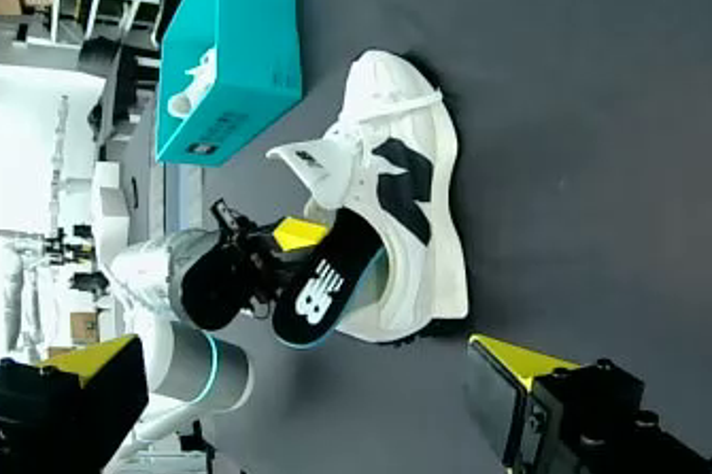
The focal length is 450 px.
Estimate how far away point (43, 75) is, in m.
4.518
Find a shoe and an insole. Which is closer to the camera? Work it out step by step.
Shoe: at (381, 168), depth ≈ 38.2 cm
Insole: at (319, 294), depth ≈ 33.0 cm
Depths: 33.0 < 38.2
Closer to the camera: insole
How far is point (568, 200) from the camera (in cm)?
30.0
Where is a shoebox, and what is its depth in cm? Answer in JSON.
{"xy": [239, 9], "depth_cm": 63.5}
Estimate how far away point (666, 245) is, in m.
0.226
